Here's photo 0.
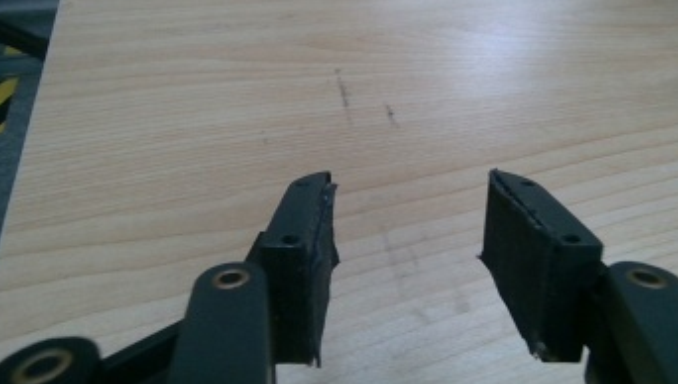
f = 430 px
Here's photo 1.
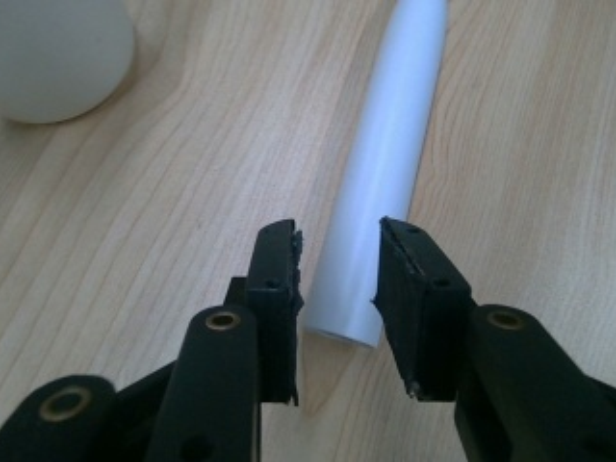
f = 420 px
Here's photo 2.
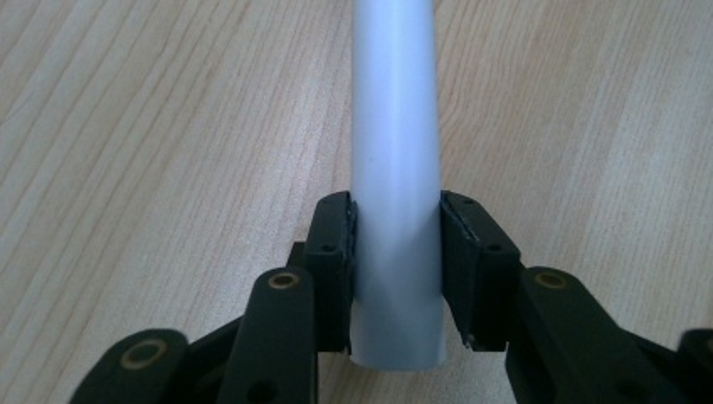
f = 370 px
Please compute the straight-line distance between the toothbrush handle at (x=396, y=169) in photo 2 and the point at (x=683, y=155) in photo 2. Roughly 109 millimetres
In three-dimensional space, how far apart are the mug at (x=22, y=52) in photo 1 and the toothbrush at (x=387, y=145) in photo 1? Roughly 124 millimetres
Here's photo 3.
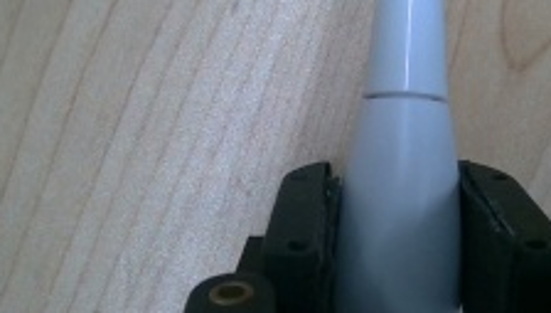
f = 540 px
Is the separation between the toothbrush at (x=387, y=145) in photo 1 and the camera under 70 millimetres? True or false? False
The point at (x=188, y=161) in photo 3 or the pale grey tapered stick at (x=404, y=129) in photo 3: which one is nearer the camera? The pale grey tapered stick at (x=404, y=129) in photo 3
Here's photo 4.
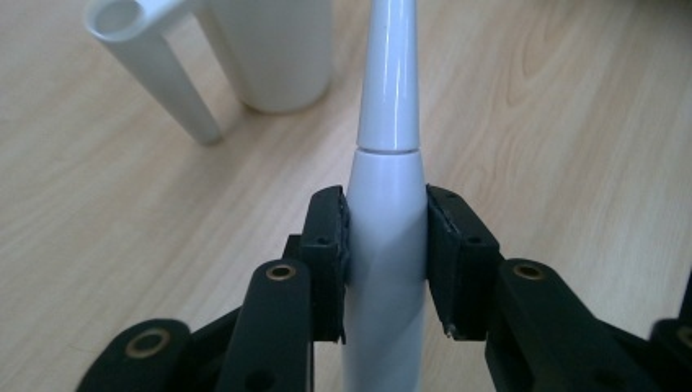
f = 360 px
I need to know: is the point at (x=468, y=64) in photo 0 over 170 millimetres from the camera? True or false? True
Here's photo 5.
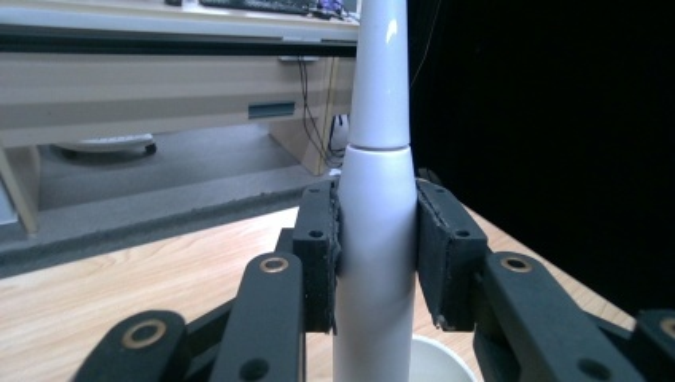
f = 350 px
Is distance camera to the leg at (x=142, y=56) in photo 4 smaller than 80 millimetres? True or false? False
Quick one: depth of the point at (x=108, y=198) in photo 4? Roughly 215 millimetres
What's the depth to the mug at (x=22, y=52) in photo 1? Roughly 131 millimetres
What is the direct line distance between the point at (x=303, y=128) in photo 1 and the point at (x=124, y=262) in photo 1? Roughly 87 millimetres
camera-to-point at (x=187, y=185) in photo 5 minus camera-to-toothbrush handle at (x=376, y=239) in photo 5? Roughly 1511 millimetres
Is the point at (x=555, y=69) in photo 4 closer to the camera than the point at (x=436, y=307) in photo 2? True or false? False
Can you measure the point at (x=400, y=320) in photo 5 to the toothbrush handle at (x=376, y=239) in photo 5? Roughly 28 millimetres
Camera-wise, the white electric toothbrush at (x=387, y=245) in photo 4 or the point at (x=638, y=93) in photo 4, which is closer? The white electric toothbrush at (x=387, y=245) in photo 4
